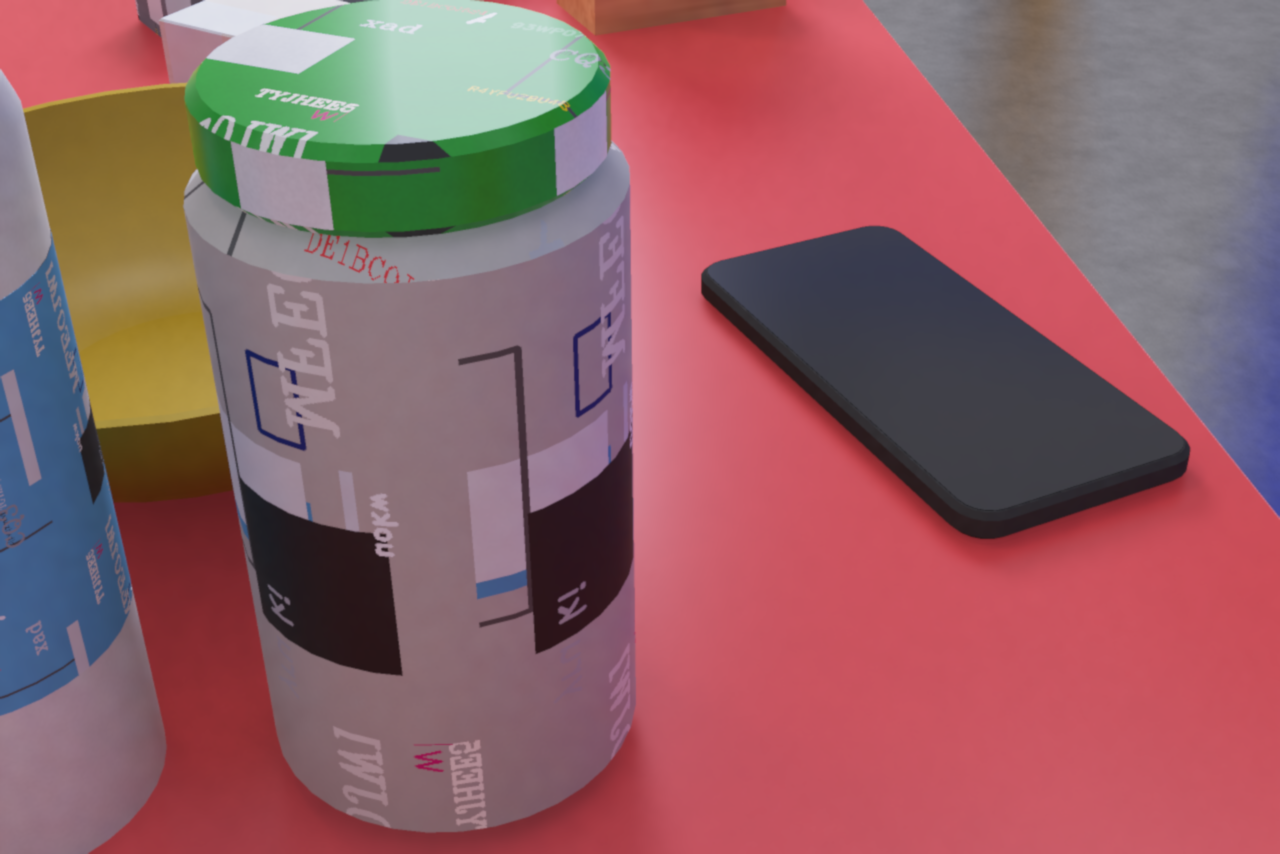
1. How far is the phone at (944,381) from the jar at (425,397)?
21.5cm
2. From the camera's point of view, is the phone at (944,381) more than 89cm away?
no
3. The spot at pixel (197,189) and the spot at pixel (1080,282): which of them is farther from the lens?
the spot at pixel (1080,282)
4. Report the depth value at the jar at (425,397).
25.3cm
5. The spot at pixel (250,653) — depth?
35.7cm
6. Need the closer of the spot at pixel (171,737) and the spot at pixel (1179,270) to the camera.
the spot at pixel (171,737)
